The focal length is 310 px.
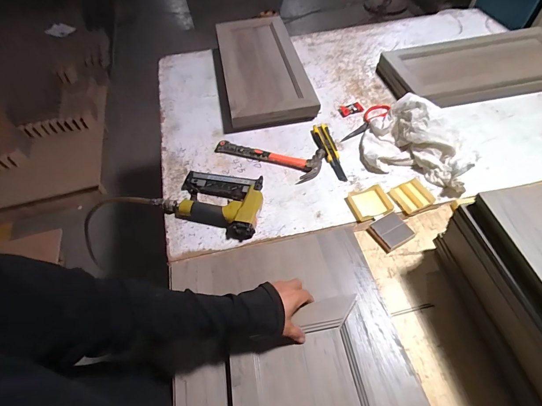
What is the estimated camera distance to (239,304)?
45.2 centimetres

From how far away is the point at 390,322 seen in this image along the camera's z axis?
1.744 ft

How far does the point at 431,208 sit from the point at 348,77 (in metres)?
0.497

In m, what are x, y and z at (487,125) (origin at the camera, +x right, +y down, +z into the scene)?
(0.556, -0.199, 0.797)

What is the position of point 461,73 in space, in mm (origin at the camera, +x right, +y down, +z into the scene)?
(526, -358, 857)

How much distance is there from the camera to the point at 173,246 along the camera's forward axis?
0.628 metres

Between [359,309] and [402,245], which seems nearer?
[359,309]

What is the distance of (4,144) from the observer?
1.556 metres

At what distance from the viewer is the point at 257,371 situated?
480mm

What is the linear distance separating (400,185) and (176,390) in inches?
22.94

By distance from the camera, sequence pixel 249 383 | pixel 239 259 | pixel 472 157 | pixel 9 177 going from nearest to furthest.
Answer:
1. pixel 249 383
2. pixel 239 259
3. pixel 472 157
4. pixel 9 177

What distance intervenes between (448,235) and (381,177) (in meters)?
0.216

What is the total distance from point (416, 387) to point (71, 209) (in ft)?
5.419

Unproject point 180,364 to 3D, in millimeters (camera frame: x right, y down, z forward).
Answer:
(-144, 255, 491)

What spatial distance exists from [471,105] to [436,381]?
0.712 m

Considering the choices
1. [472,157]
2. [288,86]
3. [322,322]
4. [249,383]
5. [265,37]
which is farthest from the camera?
[265,37]

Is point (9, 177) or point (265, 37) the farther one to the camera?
point (9, 177)

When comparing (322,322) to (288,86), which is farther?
(288,86)

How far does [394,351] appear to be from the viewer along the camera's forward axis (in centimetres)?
50.5

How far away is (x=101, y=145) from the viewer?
1.771m

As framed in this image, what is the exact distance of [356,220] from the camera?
2.137ft

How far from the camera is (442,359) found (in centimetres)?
49.8

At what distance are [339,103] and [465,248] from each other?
1.700 ft
